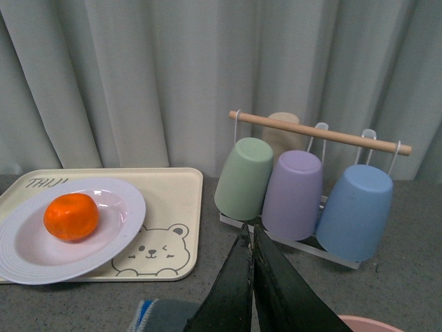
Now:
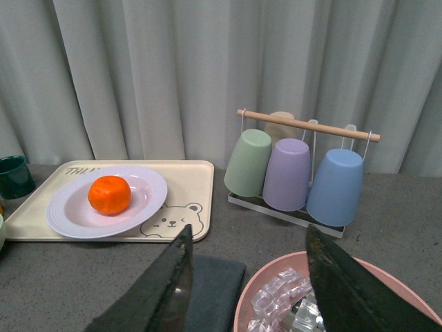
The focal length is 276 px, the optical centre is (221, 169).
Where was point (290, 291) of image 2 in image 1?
out of view
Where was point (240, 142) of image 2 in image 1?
[234, 156]
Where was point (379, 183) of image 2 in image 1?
[394, 193]
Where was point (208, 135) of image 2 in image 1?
[196, 139]
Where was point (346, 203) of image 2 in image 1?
[369, 235]
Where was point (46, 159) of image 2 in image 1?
[5, 168]
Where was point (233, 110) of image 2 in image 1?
[224, 110]
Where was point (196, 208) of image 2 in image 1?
[181, 231]
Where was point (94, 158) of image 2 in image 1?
[61, 166]
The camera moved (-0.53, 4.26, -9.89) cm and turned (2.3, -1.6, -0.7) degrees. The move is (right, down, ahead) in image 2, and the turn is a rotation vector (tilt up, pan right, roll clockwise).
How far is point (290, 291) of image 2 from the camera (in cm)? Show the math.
In image 1: out of view, so can't triangulate
Depth ≈ 31.4 cm
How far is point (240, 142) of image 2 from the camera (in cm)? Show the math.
In image 1: (234, 156)
Lens distortion: small
Without the rotation = (234, 156) rotated by (-2.3, 1.6, 0.7) degrees = (242, 167)
Shift in y = 167 − 142 = 25 px
Pixels from centre = 167 − 169 = -2 px
Depth = (focal length × move down − pixels from centre × move ahead) ÷ shift = (276 × 4.26 − (-2) × (-9.89)) ÷ 25 = (1175.76 − 19.78) ÷ 25 = 1155.98 ÷ 25 = 46.2 cm
